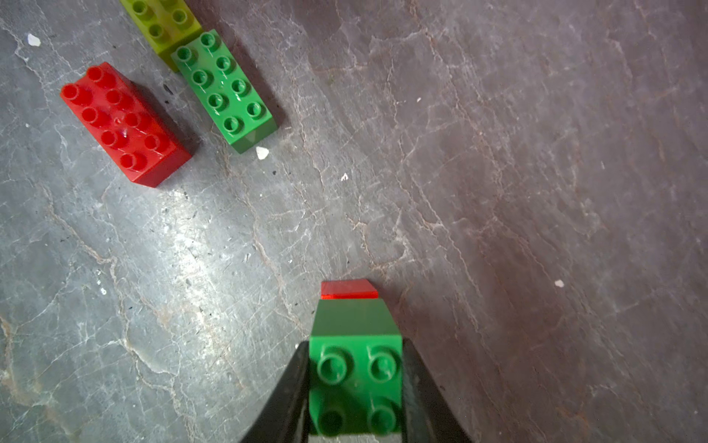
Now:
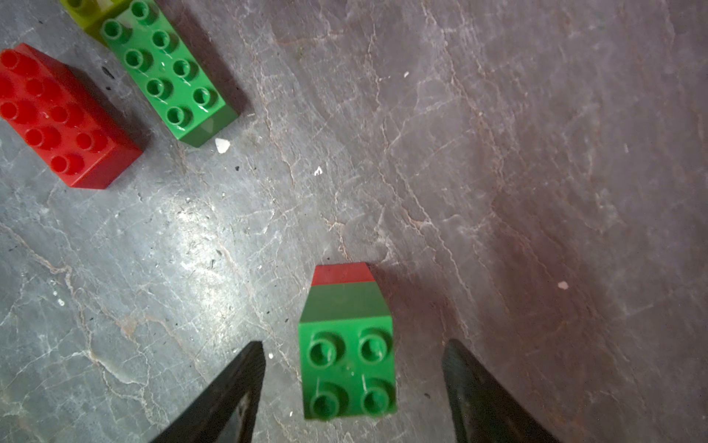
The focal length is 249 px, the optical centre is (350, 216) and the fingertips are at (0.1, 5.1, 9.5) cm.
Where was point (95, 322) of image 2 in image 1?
[134, 311]
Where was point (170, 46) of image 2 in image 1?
[229, 69]
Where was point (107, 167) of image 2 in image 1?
[164, 166]
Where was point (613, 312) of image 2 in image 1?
[604, 309]
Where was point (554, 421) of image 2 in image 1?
[560, 415]
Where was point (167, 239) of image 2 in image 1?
[209, 233]
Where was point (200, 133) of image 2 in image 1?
[245, 141]
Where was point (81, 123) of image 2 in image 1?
[148, 127]
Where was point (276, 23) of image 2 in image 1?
[311, 55]
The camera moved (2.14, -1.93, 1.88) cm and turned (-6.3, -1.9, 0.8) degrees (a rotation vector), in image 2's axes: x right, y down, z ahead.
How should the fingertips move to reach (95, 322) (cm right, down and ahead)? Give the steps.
Same point in image 1: (134, 311)
Lens distortion: small
Corrected for the turn = (134, 311) rotated by (6.3, 1.9, -0.8) degrees = (156, 281)
Shift in x = 156 − 95 = 61 px
Pixels from centre = 156 − 350 = -194 px
Depth = (focal length × move right − pixels from centre × move ahead) ÷ shift = (249 × 2.14 − (-194) × 1.88) ÷ 61 = (532.86 − (-364.72)) ÷ 61 = 897.58 ÷ 61 = 14.7 cm
Right of the camera ≈ -15.1 cm
Down from the camera ≈ 5.9 cm
Offset = (right, down, depth) − fingertips = (-15.1, 5.9, 14.7) − (0.1, 5.1, 9.5) = (-15.2, 0.8, 5.2) cm
Would closing now pinch that exact spot? no
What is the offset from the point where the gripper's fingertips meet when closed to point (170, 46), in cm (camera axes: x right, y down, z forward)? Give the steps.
Same point in image 1: (229, 69)
Lens distortion: small
Corrected for the turn = (229, 69) rotated by (6.3, 1.9, -0.8) degrees = (228, 34)
Shift in x = 228 − 170 = 58 px
Pixels from centre = 228 − 350 = -122 px
Depth = (focal length × move right − pixels from centre × move ahead) ÷ shift = (249 × 2.14 − (-122) × 1.88) ÷ 58 = (532.86 − (-229.36)) ÷ 58 = 762.22 ÷ 58 = 13.1 cm
Right of the camera ≈ -9.5 cm
Down from the camera ≈ -8.4 cm
Offset = (right, down, depth) − fingertips = (-9.5, -8.4, 13.1) − (0.1, 5.1, 9.5) = (-9.6, -13.5, 3.6) cm
Would closing now pinch that exact spot? no
